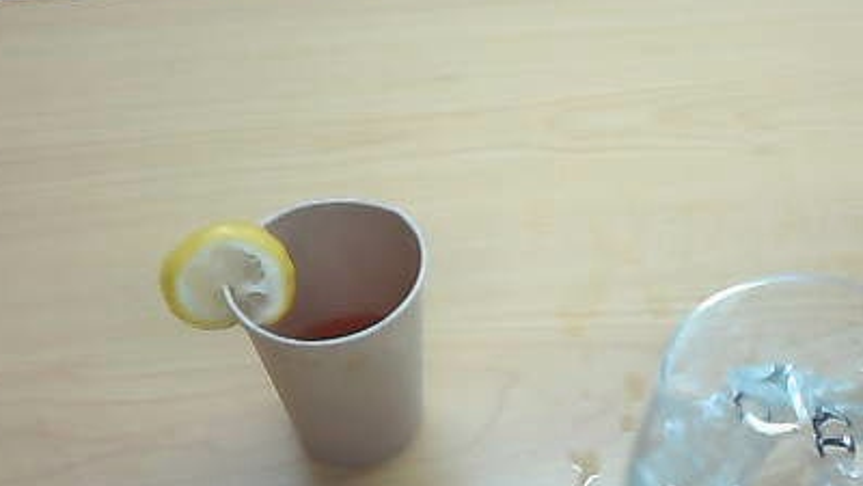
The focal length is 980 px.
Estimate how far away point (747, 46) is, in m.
0.642
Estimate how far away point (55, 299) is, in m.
0.471
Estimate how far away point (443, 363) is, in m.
0.447
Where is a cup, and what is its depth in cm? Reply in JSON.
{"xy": [341, 357], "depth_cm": 34.2}
